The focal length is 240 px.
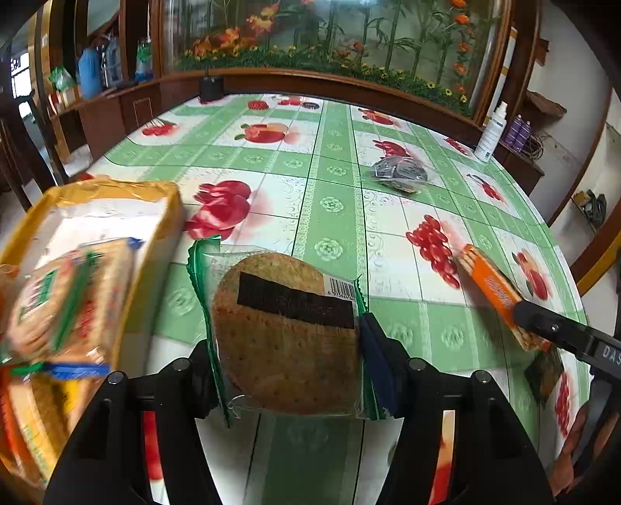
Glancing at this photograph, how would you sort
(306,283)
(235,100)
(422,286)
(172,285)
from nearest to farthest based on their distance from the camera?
(306,283) → (172,285) → (422,286) → (235,100)

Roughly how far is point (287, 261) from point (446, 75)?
146.0 cm

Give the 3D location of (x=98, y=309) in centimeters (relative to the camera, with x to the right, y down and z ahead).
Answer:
(-11.1, 3.0, 9.6)

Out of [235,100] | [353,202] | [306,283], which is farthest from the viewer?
[235,100]

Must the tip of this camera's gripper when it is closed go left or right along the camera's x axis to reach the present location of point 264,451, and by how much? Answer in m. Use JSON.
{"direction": "left", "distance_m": 0.018}

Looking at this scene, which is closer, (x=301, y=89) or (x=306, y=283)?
(x=306, y=283)

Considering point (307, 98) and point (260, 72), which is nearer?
point (307, 98)

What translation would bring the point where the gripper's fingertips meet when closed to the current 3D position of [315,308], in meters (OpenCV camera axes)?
(0.008, -0.012, -0.029)

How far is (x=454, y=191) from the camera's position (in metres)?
0.288

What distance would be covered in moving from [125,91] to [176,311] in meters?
1.401

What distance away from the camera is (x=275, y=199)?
0.223 m

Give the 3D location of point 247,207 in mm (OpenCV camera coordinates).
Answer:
(-47, -43, 213)

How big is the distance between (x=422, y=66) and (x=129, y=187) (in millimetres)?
1396

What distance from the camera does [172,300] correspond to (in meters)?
0.147

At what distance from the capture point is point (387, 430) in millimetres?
106

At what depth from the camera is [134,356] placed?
101 millimetres

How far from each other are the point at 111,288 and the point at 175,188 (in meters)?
0.092

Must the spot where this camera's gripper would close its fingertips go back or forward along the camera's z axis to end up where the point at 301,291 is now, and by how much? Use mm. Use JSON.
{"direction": "back", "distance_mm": 27}

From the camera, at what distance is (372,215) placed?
0.223 meters

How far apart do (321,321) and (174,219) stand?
13.8 cm

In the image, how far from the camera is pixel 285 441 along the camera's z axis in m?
0.101

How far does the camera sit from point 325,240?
7.70 inches

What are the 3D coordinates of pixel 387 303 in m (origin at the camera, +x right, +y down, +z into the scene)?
(0.065, 0.035, 0.163)

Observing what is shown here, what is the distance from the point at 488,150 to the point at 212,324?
654 mm

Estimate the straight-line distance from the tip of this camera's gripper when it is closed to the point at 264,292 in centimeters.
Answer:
4.6

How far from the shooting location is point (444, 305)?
0.165 meters
